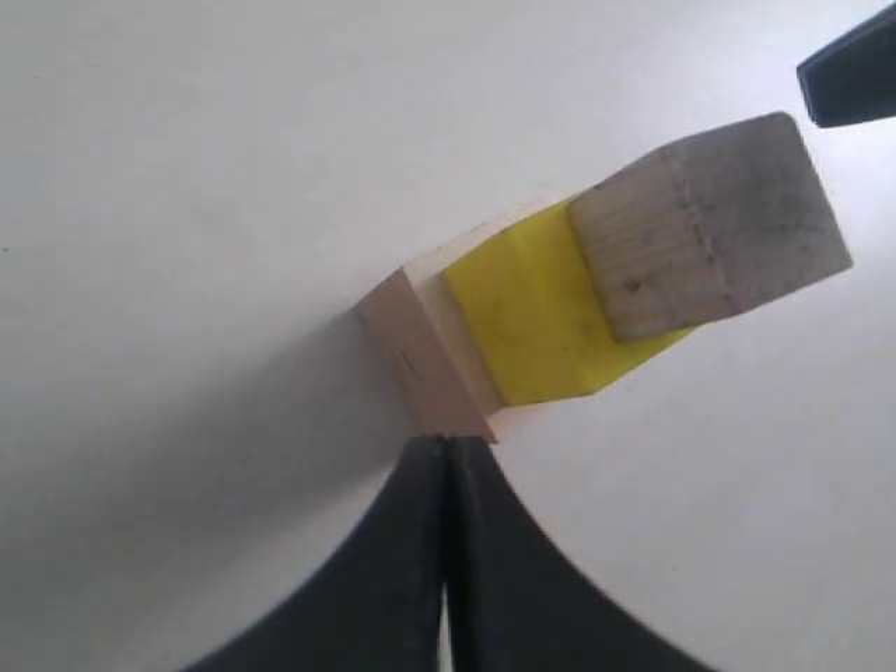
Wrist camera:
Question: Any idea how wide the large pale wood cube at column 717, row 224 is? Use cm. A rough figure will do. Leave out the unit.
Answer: 5

